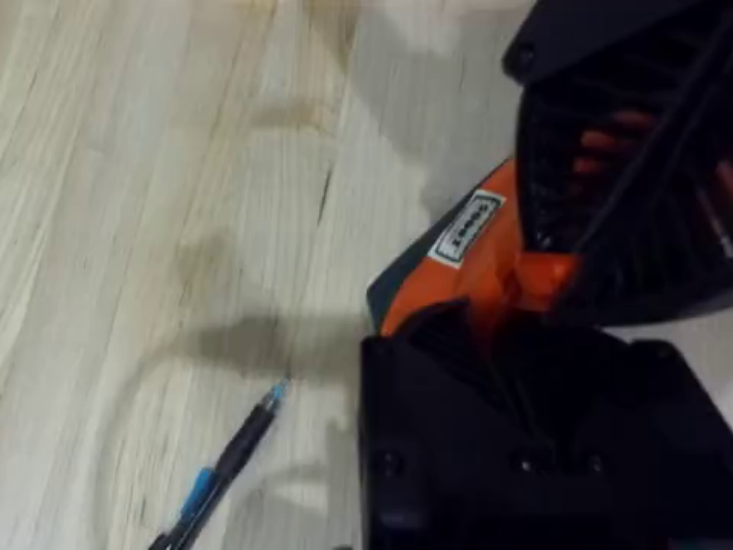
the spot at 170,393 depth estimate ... 0.266 meters
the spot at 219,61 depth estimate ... 0.306 meters
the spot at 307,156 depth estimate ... 0.293 meters
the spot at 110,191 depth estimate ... 0.289 meters
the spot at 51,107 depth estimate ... 0.300 meters
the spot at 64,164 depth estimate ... 0.293 meters
